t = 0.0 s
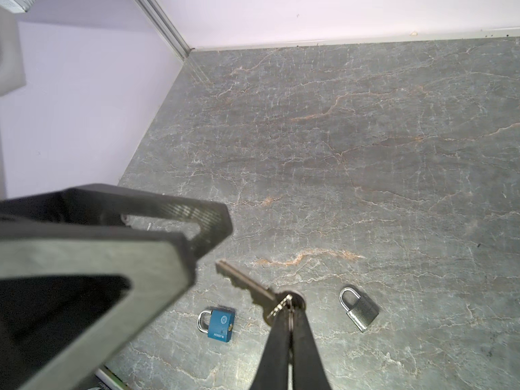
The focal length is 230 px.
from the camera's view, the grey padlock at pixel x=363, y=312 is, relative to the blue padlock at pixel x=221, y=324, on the right.
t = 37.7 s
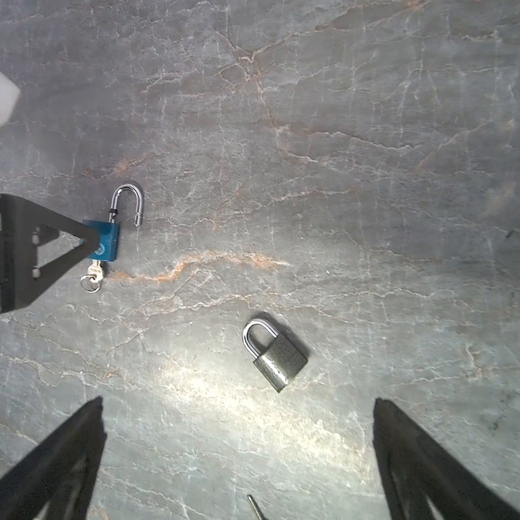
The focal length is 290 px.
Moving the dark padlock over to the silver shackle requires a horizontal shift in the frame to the left.
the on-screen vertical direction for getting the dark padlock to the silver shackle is up
